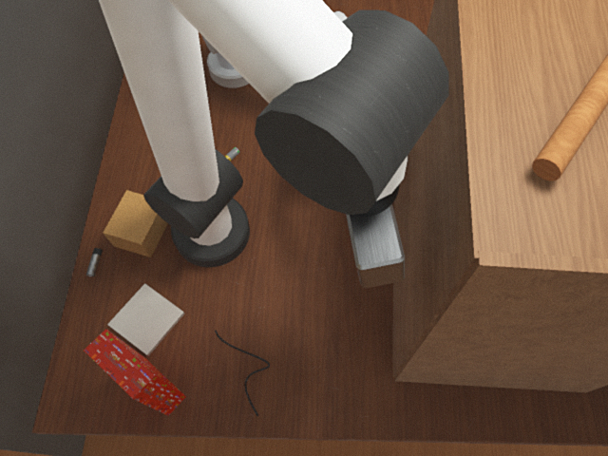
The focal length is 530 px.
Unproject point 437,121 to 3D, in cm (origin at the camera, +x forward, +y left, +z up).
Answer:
(60.2, -15.4, 12.3)

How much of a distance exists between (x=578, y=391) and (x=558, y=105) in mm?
570

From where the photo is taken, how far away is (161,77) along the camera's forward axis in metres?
0.521

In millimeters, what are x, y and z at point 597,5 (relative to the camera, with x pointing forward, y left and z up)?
(525, -301, 229)

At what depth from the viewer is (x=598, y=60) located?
49.3 cm

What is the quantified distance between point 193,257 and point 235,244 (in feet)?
0.242

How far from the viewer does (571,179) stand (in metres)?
0.436

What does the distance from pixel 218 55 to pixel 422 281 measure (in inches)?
27.03

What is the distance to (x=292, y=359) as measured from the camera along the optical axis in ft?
2.876

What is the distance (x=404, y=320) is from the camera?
2.518 feet

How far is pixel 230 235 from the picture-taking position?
94.0cm

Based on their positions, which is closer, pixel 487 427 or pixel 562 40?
pixel 562 40

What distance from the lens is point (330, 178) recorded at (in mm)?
377

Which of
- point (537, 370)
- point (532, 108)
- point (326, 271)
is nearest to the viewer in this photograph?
point (532, 108)

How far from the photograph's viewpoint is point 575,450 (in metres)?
1.415

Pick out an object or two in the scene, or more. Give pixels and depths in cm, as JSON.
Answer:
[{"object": "box", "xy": [134, 373], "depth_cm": 69.7}, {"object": "tile", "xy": [146, 319], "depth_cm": 90.4}]

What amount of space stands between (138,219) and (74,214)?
52.3 cm
